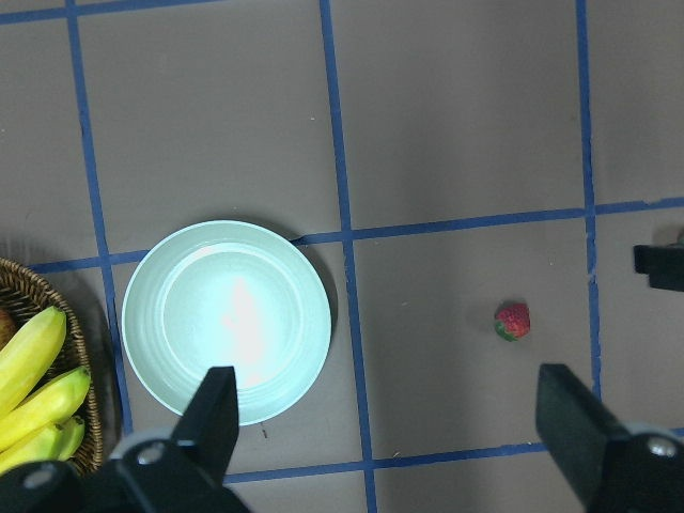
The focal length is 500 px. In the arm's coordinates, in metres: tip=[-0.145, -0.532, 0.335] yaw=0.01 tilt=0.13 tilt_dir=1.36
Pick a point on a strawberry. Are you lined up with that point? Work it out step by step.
Strawberry: pixel (511, 321)
Spot straight below the gripper: (360, 268)
Gap right in the image ≈ 0.141 m
Gap up in the image ≈ -0.049 m
Image right, in the arm's axes = (cos(yaw), sin(yaw)) = (cos(0.01), sin(0.01)) = (1.000, 0.010)
Image up, in the arm's axes = (-sin(yaw), cos(yaw)) = (-0.010, 1.000)
Move = gap right × image right + gap up × image up = 0.141 × (1.000, 0.010) + (-0.049) × (-0.010, 1.000) = (0.141, -0.048) m
New position = tip + move = (-0.145, -0.532) + (0.141, -0.048) = (-0.004, -0.580) m
Distance to move = √(0.141² + (-0.048)²) = 0.149 m
Lined up (within 0.02 m)? 0.149 ≥ 0.02, so no
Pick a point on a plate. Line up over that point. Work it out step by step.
Plate: pixel (224, 293)
Spot straight below the gripper: (360, 268)
Gap right in the image ≈ -0.132 m
Gap up in the image ≈ -0.022 m
Image right, in the arm's axes = (cos(yaw), sin(yaw)) = (cos(0.01), sin(0.01)) = (1.000, 0.010)
Image up, in the arm's axes = (-sin(yaw), cos(yaw)) = (-0.010, 1.000)
Move = gap right × image right + gap up × image up = -0.132 × (1.000, 0.010) + (-0.022) × (-0.010, 1.000) = (-0.132, -0.023) m
New position = tip + move = (-0.145, -0.532) + (-0.132, -0.023) = (-0.277, -0.555) m
Distance to move = √((-0.132)² + (-0.023)²) = 0.134 m
Lined up before moving (within 0.02 m)? 0.134 ≥ 0.02, so no
